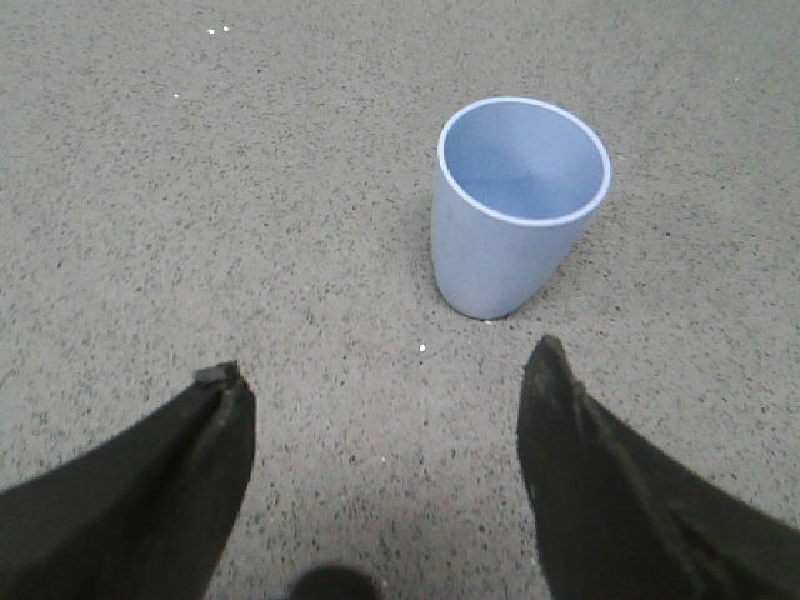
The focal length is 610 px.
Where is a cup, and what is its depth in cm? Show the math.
Pixel: (523, 178)
Endpoints: (512, 311), (529, 99)
Size in pixels = √((529 − 512)² + (311 − 99)²) = 213 px
Physical size ≈ 11.2 cm
Depth = focal length × physical size / size in pixels = 610 × 11.2 / 213 = 32.1 cm
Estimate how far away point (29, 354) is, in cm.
32.0
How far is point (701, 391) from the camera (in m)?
0.336
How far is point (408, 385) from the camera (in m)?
0.325
